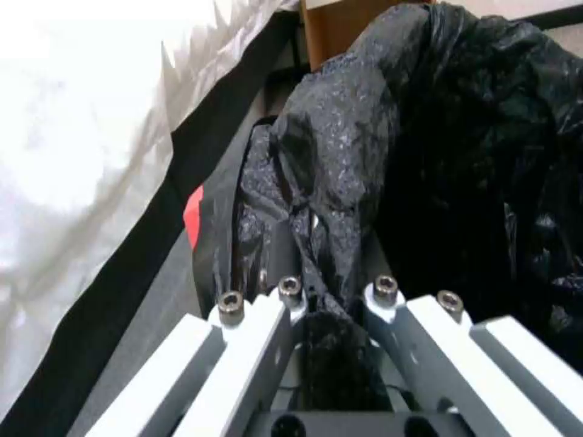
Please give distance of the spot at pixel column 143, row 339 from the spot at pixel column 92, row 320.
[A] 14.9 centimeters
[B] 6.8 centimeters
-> [B] 6.8 centimeters
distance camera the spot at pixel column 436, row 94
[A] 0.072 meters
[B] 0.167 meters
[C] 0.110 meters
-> [B] 0.167 meters
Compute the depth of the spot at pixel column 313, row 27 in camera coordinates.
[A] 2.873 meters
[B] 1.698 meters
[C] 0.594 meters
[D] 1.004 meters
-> [D] 1.004 meters
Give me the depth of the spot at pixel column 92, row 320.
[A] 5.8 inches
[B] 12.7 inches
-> [B] 12.7 inches
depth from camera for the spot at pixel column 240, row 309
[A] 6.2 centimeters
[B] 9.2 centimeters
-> [B] 9.2 centimeters
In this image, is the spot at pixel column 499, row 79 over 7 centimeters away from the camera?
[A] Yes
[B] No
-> [A] Yes
